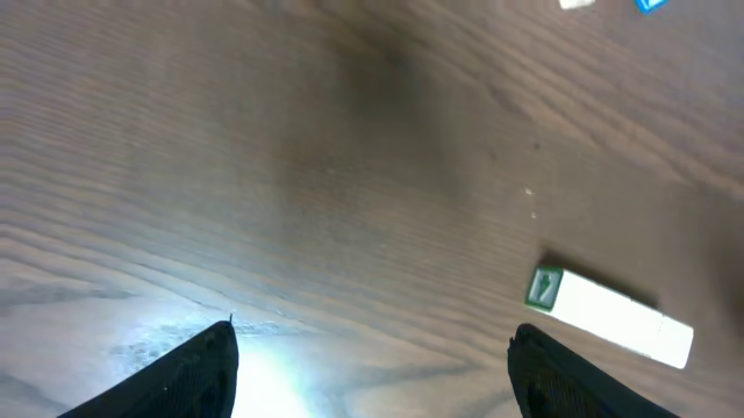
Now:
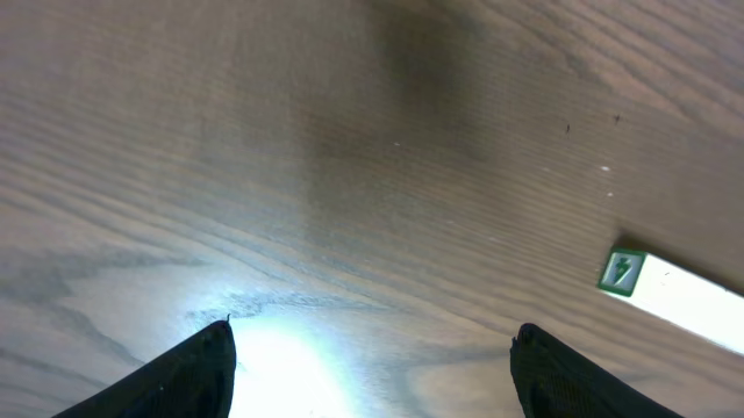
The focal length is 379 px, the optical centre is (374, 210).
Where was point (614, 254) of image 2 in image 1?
[538, 272]
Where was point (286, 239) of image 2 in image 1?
[220, 268]
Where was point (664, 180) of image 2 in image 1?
[580, 202]
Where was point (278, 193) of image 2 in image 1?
[211, 221]
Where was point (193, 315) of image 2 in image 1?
[119, 350]
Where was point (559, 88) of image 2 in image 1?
[484, 119]
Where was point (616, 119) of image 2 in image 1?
[536, 146]
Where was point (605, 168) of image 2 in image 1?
[527, 192]
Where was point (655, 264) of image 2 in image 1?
[570, 279]
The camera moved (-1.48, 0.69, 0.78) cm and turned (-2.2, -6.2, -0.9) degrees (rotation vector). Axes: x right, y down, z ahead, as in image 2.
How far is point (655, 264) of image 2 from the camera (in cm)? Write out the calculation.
Match in image 1: (570, 279)
Lens distortion: small
With the camera's turn undone = (570, 279) rotated by (2.2, 6.2, 0.9) degrees = (623, 272)
Parallax in x = 623 - 655 = -32 px
Pixels from centre = 623 - 374 = 249 px
Depth = (focal length * move right - pixels from centre * move ahead) / parallax = (379 * (-1.48) - 249 * 0.78) / (-32) = (-560.92 - 194.22) / (-32) = -755.14 / (-32) = 23.6 cm
